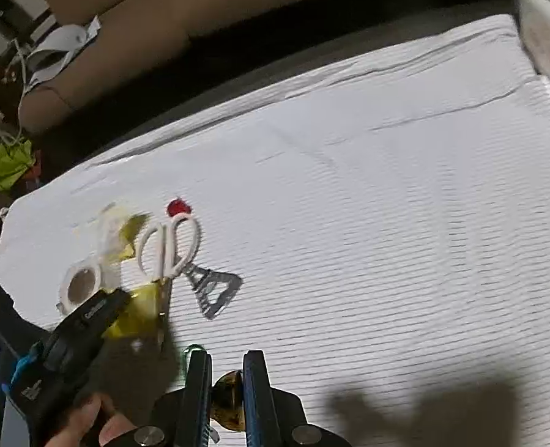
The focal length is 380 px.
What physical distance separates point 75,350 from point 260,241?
185 millimetres

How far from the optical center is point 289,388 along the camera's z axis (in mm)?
250

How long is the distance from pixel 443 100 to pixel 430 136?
0.163ft

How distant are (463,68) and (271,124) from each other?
0.219 metres

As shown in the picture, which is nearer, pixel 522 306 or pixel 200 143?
pixel 522 306

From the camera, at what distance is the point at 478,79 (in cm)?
32.3

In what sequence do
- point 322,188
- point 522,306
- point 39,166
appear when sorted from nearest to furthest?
point 522,306, point 322,188, point 39,166

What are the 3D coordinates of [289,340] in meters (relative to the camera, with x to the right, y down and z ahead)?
(0.012, 0.086, 0.273)

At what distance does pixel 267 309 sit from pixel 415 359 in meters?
0.122

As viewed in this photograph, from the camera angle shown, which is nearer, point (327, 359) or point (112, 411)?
point (112, 411)

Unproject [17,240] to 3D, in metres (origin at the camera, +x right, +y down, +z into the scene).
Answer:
(-0.420, 0.017, 0.518)

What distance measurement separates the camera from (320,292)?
0.284 meters

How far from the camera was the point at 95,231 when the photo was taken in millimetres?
386

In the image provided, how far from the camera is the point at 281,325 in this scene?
11.07 inches

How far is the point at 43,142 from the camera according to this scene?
1.081 meters

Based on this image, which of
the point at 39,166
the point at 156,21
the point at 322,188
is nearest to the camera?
the point at 322,188

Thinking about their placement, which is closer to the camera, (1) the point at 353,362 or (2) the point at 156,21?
(1) the point at 353,362

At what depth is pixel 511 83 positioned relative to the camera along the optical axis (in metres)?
0.303

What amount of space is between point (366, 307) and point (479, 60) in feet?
0.917

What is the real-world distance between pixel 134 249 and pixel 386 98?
0.308 m

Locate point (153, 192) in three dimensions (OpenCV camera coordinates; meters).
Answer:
(-0.140, -0.037, 0.424)

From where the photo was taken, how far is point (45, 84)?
3.090ft

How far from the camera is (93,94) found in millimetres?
931
